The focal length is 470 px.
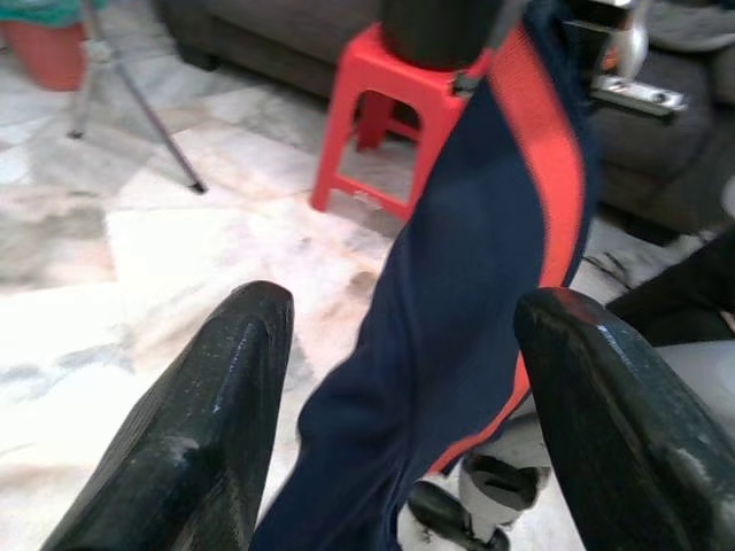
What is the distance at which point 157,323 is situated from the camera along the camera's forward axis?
953 mm

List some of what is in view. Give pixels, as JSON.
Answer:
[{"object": "shirt", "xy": [472, 263]}]

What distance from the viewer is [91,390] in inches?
33.71

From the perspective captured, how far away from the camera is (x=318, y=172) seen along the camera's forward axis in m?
1.18

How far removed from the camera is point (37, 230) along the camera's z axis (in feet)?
3.42

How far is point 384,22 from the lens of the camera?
0.95 metres

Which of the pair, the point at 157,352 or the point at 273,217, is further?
the point at 273,217

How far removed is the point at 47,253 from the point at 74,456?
1.544ft

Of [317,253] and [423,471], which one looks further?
[317,253]

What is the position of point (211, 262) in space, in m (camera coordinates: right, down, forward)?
(-0.375, -0.028, 1.066)

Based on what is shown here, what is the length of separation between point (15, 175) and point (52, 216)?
184 mm

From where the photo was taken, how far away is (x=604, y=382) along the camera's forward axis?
0.217ft

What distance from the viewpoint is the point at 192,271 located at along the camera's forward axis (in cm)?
104.2

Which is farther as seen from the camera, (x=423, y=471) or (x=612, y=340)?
(x=423, y=471)

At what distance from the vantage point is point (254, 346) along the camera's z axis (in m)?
0.07

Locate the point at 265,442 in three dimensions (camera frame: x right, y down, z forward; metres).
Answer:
(-0.018, 0.029, 0.078)

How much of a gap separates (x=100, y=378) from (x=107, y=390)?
3.0 centimetres

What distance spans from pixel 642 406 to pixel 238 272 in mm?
1059
